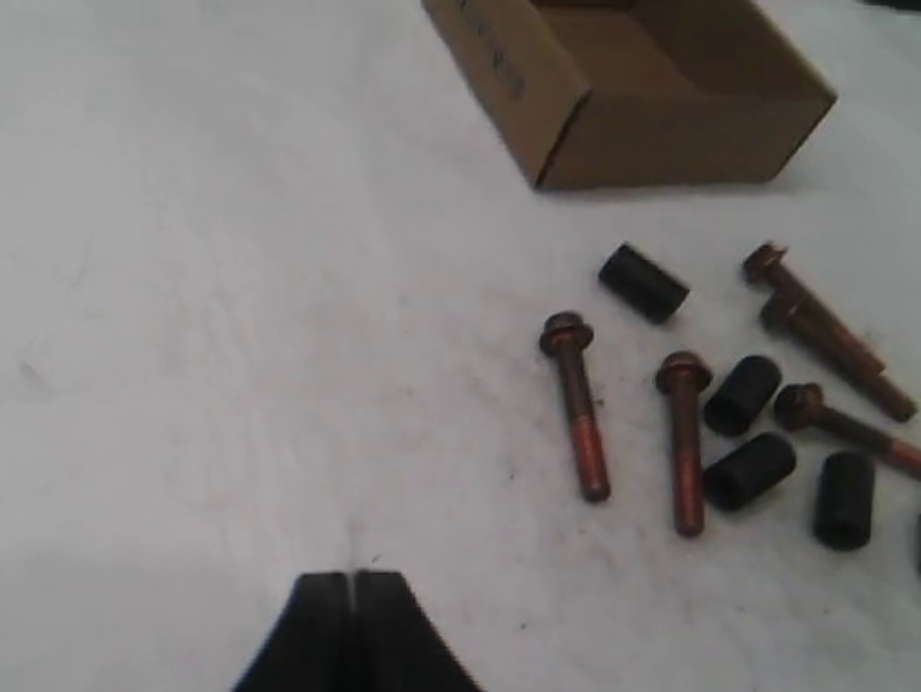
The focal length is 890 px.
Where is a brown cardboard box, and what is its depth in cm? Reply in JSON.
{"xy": [602, 91], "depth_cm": 36.4}
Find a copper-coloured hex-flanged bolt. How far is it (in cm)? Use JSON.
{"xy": [566, 338], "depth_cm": 33.1}
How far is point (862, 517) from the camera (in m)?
0.31
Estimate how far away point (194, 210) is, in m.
0.33
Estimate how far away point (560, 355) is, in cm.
33.0
